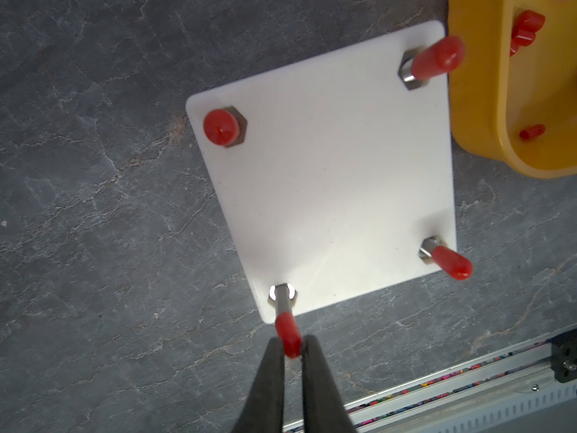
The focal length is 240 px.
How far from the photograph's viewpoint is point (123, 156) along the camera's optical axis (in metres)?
0.198

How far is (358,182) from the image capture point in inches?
4.28

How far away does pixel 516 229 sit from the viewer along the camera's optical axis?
0.835 ft

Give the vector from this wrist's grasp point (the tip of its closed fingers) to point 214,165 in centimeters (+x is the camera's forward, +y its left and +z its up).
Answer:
(0.5, 3.0, 6.9)

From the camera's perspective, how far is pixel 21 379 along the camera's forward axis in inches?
9.88

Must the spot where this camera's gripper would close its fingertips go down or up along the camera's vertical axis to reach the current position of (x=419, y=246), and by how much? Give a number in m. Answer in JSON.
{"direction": "up", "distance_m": 0.035}

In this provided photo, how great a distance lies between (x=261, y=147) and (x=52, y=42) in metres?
0.195

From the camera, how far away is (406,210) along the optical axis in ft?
0.379

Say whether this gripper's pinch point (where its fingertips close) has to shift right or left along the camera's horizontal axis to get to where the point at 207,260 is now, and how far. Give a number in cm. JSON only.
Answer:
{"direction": "left", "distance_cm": 7.7}

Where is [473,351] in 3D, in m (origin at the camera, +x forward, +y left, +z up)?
(0.301, -0.227, -0.155)

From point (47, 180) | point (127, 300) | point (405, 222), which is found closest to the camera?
point (405, 222)

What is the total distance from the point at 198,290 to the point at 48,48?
0.211m

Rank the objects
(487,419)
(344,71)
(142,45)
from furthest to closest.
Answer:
(487,419)
(142,45)
(344,71)

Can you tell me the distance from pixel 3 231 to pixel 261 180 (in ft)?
0.835

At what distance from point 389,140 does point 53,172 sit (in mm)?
252

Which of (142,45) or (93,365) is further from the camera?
(93,365)

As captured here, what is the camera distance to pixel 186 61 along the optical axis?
182 millimetres

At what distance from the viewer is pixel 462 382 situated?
320mm

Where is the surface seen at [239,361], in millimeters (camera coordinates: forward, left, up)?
(271, 54, -150)

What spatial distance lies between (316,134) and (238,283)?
0.180 metres

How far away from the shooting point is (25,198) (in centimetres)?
20.0

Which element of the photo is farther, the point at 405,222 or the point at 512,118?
the point at 512,118

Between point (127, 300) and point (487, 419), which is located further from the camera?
point (487, 419)

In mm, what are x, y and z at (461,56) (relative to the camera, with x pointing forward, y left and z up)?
(79, -57, 49)

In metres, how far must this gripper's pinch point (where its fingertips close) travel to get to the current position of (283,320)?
0.011

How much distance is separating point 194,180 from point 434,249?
181 mm

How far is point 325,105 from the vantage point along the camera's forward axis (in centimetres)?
9.8
